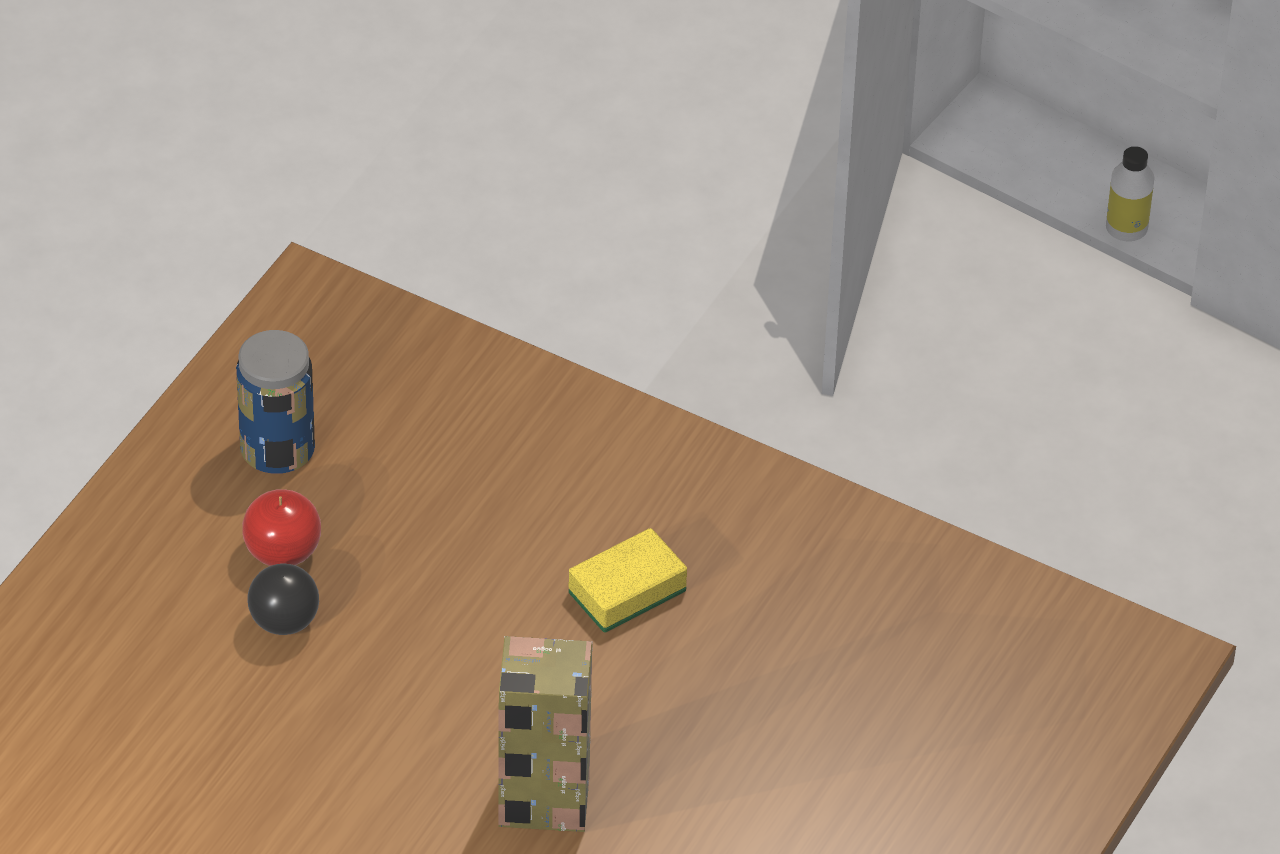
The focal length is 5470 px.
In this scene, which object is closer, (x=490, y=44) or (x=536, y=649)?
(x=536, y=649)

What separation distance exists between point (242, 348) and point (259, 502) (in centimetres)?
15.0

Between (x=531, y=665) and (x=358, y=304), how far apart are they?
671 millimetres

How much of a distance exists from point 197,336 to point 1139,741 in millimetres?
1857

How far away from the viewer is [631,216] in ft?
22.007

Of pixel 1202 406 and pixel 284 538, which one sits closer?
pixel 284 538

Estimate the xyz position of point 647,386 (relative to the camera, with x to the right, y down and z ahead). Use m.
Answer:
(0.009, -0.048, 6.519)

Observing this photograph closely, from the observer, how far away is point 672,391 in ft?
21.374

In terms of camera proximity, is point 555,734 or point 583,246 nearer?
point 555,734

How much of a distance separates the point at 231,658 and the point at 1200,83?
180.8cm

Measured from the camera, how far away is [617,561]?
5127 millimetres

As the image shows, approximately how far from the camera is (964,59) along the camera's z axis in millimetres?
6800

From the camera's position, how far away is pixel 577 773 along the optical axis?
489.2 cm

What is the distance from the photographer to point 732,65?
22.601 feet

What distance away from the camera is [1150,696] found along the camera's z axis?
16.650 ft

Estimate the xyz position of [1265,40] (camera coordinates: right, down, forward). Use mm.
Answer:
(715, -442, 6256)

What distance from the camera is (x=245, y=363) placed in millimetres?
5149
